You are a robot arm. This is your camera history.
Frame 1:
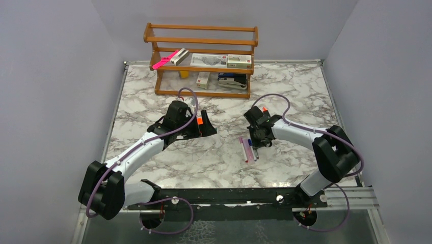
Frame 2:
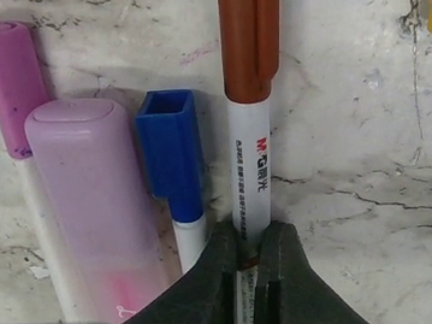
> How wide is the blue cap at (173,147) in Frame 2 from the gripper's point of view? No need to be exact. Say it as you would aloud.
Thirteen millimetres
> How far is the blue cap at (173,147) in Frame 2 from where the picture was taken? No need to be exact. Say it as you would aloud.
One hundred twenty-one millimetres
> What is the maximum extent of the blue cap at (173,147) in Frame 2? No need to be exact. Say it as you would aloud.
Thirty-four millimetres
